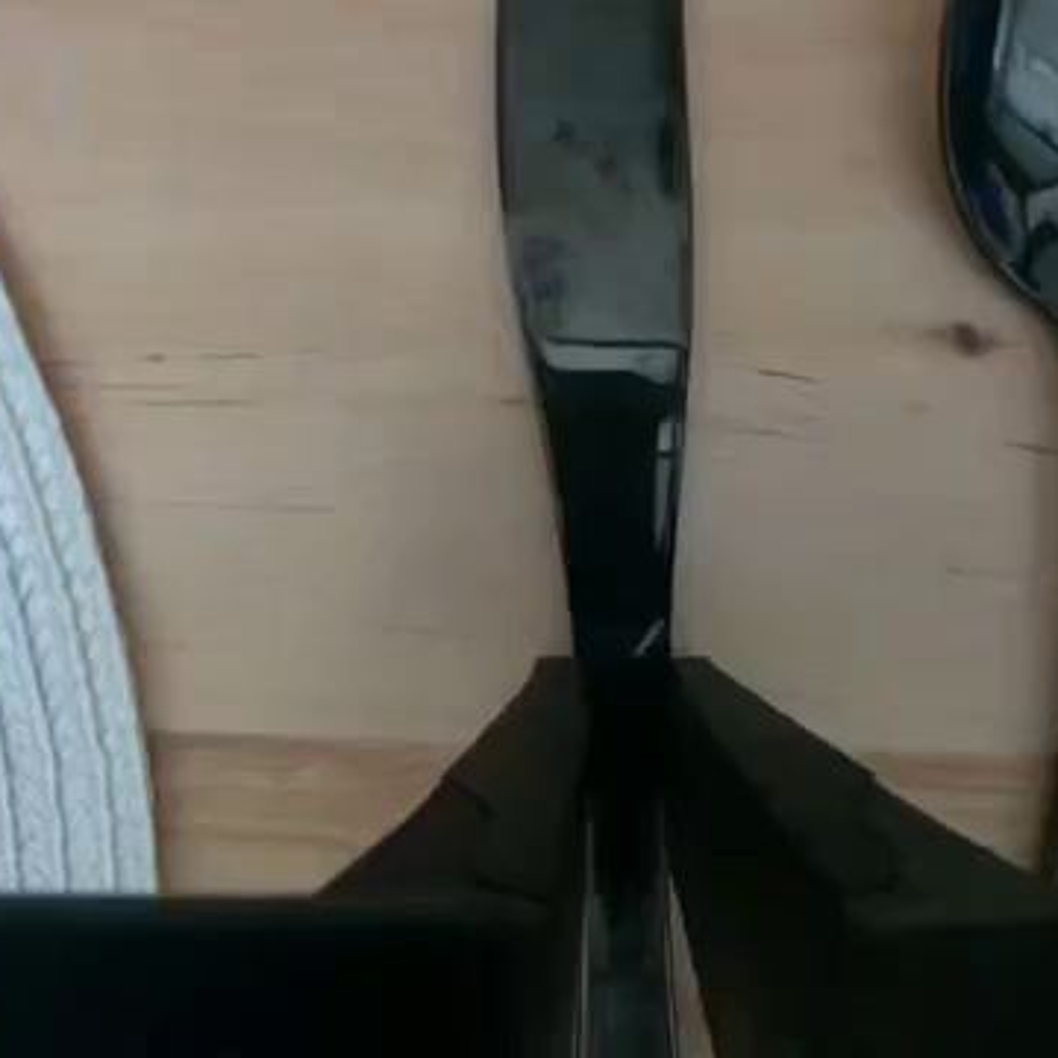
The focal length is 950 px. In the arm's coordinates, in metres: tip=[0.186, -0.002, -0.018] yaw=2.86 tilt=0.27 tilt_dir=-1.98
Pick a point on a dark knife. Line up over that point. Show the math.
Dark knife: at (586, 265)
Going straight down, the gripper lands at: (620, 695)
Offset right in the picture ≈ -0.005 m
Offset up in the picture ≈ 0.047 m
Picture right, in the arm's axes = (cos(yaw), sin(yaw)) = (cos(2.86), sin(2.86)) = (-0.961, 0.278)
Picture up, in the arm's axes = (-sin(yaw), cos(yaw)) = (-0.278, -0.961)
Move = offset right · picture right + offset up · picture up = -0.005 · (-0.961, 0.278) + 0.047 · (-0.278, -0.961) = (-0.008, -0.047) m
New position = tip + move = (0.186, -0.002) + (-0.008, -0.047) = (0.178, -0.049) m
Length of the move = √((-0.008)² + (-0.047)²) = 0.048 m
Lined up already (within 0.02 m)? 0.048 ≥ 0.02, so no
